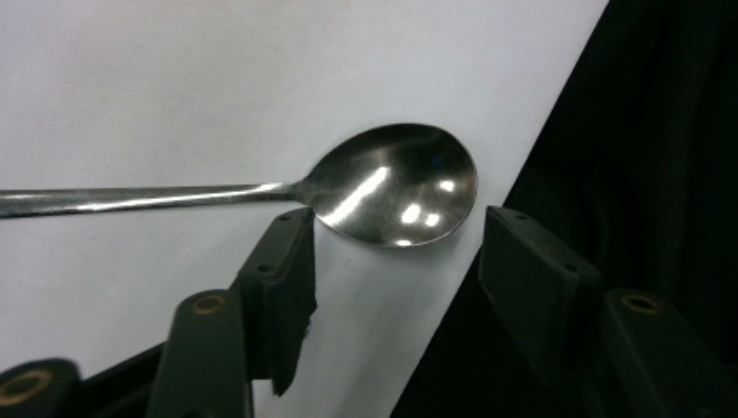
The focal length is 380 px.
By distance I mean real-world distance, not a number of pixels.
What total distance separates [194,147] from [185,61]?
0.092 ft

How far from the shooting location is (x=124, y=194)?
116 mm

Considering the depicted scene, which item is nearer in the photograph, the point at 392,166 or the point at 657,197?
the point at 392,166

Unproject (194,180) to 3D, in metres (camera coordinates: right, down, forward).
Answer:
(-0.055, -0.009, 0.118)

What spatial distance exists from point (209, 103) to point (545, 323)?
0.368 feet

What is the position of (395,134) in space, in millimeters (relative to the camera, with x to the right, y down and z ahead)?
(8, -21, 106)

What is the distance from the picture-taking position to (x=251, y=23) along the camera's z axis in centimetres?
12.3

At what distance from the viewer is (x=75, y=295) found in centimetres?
11.2

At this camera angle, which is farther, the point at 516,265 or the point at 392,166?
the point at 392,166

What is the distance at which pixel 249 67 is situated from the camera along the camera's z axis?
122 mm

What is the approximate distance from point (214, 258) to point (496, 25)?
121 mm

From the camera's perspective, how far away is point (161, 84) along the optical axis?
0.392ft

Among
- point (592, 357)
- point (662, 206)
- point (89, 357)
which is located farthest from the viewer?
point (662, 206)

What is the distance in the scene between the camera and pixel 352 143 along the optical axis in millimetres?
118

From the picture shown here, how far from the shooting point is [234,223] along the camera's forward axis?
0.386 feet

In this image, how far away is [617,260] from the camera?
0.17 m

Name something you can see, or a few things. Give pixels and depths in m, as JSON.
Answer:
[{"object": "spoon", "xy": [383, 187], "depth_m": 0.115}]
